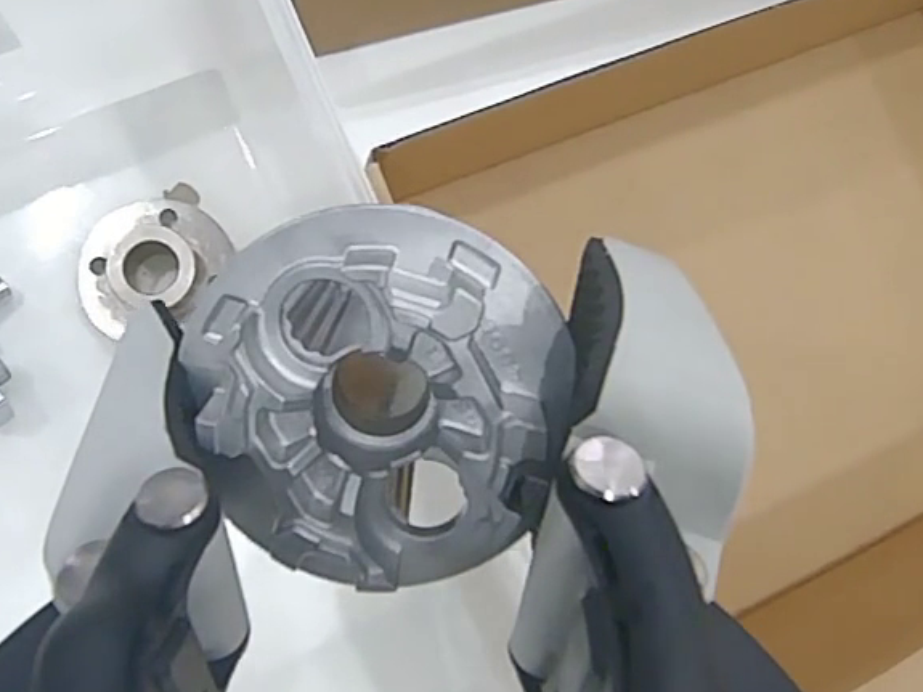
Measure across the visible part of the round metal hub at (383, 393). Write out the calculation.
True span ≈ 5.4 cm
Opposite edges: (345, 208), (423, 581)
Span in the image = √((423 - 345)² + (581 - 208)²) = 381 px
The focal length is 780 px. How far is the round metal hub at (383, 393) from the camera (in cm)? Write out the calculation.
Distance from the camera = focal length × true span / span in the image = 780 × 5.4 / 381 = 11.1 cm
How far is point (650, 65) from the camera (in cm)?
26.3
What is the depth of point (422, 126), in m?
0.302
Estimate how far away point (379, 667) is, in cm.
27.0
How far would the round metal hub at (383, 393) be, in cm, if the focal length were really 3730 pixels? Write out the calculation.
Distance from the camera = focal length × true span / span in the image = 3730 × 5.4 / 381 = 52.9 cm
